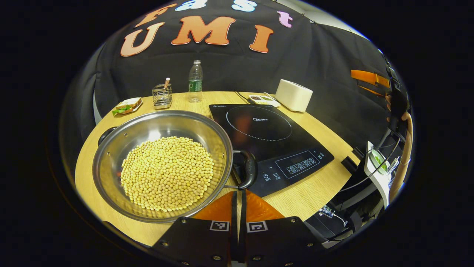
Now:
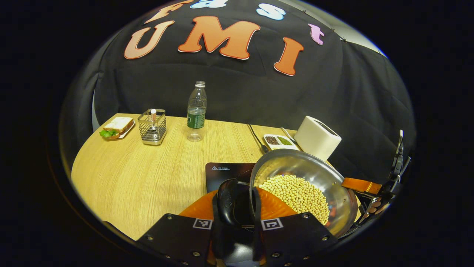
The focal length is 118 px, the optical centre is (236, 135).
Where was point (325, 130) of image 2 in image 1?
[297, 86]
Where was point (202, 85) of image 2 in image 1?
[198, 62]
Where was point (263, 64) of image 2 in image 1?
[240, 47]
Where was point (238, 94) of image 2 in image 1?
[224, 70]
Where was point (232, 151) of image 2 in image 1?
hidden
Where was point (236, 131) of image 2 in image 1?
[226, 95]
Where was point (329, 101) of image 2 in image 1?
[303, 70]
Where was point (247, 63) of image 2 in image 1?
[228, 47]
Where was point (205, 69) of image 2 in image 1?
[195, 55]
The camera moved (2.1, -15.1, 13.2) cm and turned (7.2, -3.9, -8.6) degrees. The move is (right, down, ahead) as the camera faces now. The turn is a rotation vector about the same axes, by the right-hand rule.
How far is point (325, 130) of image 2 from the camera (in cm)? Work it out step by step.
Match in image 1: (297, 86)
Lens distortion: too large to triangulate
Depth by eye ~ 37.1 cm
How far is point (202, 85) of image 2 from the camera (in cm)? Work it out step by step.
Match in image 1: (198, 62)
Lens distortion: too large to triangulate
Depth by eye ~ 32.8 cm
